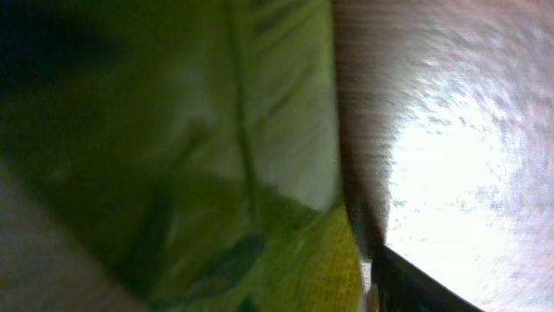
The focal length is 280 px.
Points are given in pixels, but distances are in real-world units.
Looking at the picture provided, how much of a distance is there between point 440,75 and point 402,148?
0.064ft

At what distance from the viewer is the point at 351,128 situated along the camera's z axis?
0.069 m

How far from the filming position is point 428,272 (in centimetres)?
10.2

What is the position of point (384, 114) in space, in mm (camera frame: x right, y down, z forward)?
(26, -10, 67)

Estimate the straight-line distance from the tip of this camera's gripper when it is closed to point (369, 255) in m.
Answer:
0.033

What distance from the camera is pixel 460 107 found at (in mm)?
64

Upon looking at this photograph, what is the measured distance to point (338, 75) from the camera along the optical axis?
6.1 cm

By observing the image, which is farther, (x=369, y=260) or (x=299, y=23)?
(x=369, y=260)

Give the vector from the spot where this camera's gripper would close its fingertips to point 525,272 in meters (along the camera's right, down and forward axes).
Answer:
(0.089, 0.007, 0.004)

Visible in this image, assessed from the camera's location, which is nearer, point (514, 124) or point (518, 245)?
point (514, 124)

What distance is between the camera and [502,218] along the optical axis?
0.277 ft

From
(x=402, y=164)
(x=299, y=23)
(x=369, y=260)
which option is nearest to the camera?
(x=299, y=23)

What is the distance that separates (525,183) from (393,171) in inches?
1.45

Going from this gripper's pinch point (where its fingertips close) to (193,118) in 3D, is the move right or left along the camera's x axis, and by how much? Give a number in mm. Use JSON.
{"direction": "left", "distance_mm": 18}

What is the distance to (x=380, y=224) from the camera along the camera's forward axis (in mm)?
88

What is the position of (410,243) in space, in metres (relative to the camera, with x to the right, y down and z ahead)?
(0.045, 0.030, 0.093)

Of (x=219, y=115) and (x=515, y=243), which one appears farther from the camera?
(x=515, y=243)

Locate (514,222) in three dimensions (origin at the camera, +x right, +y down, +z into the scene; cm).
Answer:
(7.3, 2.1, 8.5)

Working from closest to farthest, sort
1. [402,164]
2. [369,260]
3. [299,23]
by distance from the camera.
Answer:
[299,23], [402,164], [369,260]

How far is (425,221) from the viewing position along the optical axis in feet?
0.284

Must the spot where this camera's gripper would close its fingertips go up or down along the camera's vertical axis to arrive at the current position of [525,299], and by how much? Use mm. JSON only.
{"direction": "down", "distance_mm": 22}

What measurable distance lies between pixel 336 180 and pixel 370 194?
0.012m

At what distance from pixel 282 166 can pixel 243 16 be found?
3.7 cm

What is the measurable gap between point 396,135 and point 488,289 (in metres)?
0.085

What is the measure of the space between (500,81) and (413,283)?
50mm

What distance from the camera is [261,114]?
6.5 centimetres

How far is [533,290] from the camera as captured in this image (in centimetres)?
10.6
